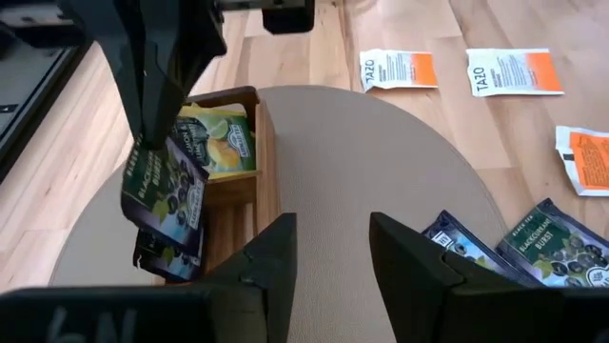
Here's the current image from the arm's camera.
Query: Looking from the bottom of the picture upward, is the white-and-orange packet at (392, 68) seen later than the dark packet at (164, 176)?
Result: yes
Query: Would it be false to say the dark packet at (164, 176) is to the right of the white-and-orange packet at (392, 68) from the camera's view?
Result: yes
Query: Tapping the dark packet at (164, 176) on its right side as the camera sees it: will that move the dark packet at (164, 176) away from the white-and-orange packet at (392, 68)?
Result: yes
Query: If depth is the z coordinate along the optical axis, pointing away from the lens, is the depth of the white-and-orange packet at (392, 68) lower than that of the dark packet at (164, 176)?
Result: no
